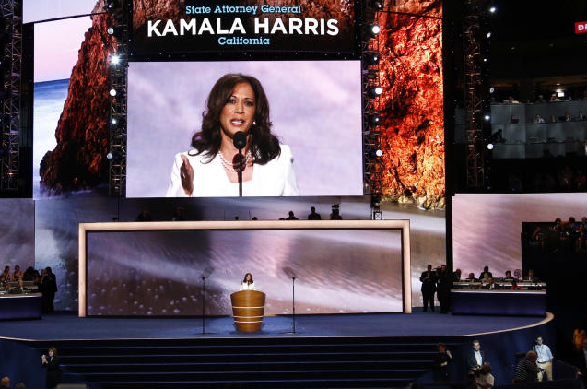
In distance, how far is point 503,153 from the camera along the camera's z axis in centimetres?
3280

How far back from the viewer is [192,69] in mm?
27125

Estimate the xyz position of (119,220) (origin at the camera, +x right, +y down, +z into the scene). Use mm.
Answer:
(-5113, 775, 26991)

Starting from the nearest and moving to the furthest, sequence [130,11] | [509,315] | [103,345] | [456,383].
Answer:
[456,383], [103,345], [509,315], [130,11]

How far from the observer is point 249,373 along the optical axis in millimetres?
17806

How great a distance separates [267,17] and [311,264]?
759cm

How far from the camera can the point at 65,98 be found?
28.3 meters

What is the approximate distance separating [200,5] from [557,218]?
12.2 meters

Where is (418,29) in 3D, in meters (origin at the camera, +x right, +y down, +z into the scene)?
(3.91, -5.17, 29.04)

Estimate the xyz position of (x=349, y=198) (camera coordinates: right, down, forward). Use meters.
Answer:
(1.64, 0.12, 27.25)

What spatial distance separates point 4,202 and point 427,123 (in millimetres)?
13321

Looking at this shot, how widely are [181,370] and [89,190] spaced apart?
36.4ft

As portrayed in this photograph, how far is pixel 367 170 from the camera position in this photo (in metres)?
27.3

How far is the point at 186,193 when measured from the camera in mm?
26784

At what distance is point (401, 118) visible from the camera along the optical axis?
29.0 meters

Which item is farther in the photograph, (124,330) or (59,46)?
(59,46)

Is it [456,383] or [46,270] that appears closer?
[456,383]

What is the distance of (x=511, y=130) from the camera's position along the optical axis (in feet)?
110

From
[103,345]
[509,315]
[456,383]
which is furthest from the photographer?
[509,315]

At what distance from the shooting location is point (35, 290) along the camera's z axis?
2350cm

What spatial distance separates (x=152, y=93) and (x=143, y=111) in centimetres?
58

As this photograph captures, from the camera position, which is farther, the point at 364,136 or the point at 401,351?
the point at 364,136

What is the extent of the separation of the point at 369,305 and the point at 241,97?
7226 millimetres
